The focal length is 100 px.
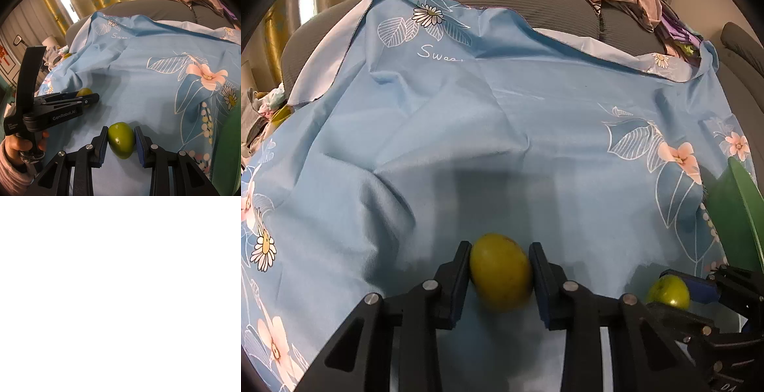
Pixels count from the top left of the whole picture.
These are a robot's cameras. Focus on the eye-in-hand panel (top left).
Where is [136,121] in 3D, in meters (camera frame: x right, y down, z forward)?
(0.024, 0.035, 0.142)

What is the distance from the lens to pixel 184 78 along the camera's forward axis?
0.443ft

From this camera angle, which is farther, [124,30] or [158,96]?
[124,30]

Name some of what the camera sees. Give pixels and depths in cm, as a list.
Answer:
- green fruit (121, 140): 9.3 cm
- yellow fruit (85, 91): 18.2 cm

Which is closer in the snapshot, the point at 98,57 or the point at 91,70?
the point at 91,70

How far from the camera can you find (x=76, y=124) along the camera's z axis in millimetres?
175

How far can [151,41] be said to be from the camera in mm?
290

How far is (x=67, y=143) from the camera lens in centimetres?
15.4

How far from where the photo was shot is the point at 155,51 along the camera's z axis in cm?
23.1

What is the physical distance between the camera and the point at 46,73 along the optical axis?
1.415 meters

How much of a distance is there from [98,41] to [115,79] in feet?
0.961

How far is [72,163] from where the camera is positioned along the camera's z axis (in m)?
0.058

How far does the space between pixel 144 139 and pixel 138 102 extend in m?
0.082

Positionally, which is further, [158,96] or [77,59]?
[77,59]

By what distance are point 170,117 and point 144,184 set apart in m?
0.103

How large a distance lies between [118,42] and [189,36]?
11.80 inches

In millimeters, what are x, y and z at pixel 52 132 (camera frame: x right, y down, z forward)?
(-160, 77, 173)

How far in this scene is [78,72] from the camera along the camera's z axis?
0.798ft
